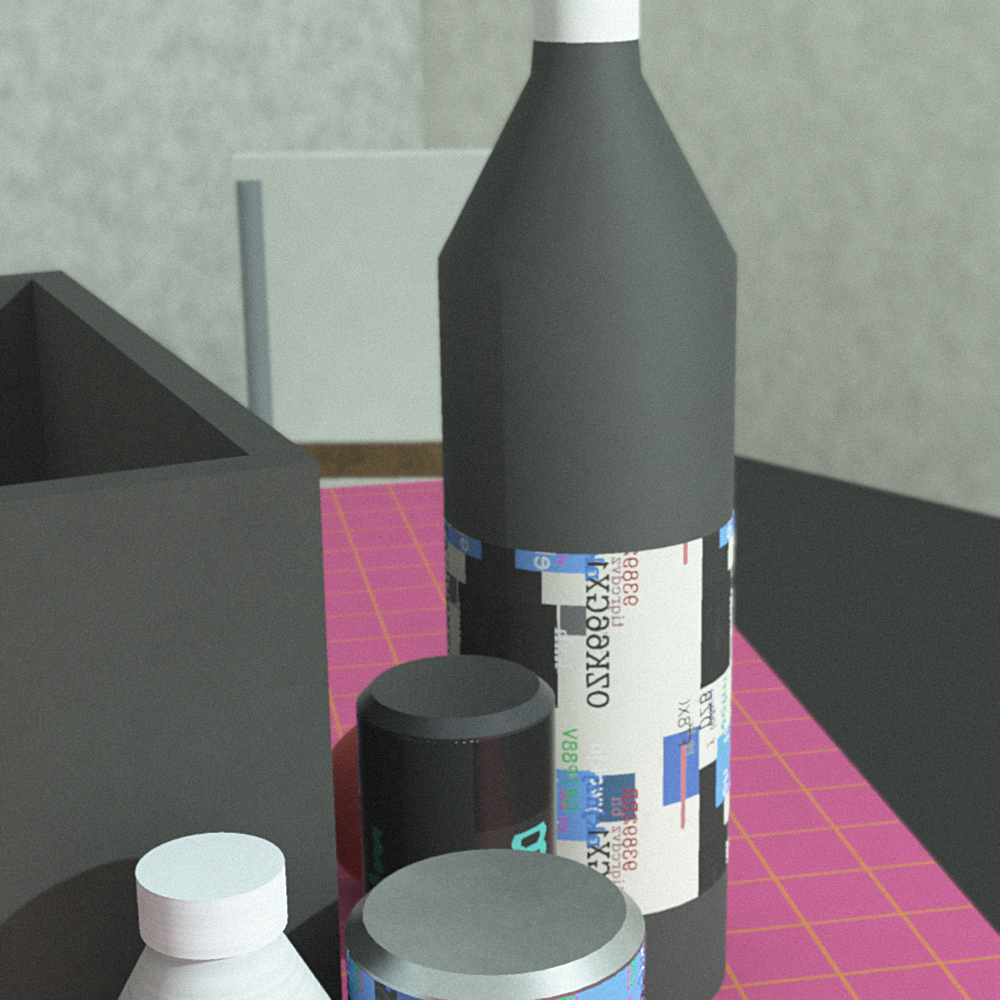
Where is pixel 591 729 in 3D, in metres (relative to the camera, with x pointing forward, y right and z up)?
(0.595, 0.027, -0.067)

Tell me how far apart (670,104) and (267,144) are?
0.895m

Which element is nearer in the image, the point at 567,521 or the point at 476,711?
the point at 476,711

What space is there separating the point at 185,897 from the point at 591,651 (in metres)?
0.209

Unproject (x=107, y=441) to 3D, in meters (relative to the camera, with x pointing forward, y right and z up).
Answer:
(0.577, -0.111, 0.016)

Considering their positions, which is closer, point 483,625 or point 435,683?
point 435,683

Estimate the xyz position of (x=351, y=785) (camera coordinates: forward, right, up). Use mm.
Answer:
(689, -50, -96)

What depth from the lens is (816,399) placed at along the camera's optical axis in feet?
13.313

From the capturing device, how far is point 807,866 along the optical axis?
73.0 centimetres

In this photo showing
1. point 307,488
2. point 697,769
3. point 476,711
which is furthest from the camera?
point 697,769

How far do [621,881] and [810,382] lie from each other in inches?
138.40

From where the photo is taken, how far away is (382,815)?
534mm

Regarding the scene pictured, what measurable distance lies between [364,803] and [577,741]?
8.1cm

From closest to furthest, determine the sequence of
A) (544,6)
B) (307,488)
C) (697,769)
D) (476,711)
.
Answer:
(307,488) < (476,711) < (544,6) < (697,769)

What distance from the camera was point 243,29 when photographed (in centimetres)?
434.1

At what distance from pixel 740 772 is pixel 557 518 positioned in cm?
26.4

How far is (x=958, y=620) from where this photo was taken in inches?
128.79

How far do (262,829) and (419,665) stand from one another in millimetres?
111

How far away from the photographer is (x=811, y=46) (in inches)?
153.01

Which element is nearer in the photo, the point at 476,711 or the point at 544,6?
the point at 476,711

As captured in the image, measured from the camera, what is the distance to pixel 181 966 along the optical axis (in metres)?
0.408

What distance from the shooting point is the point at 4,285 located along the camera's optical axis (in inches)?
25.49

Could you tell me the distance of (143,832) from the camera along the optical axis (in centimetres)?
44.2
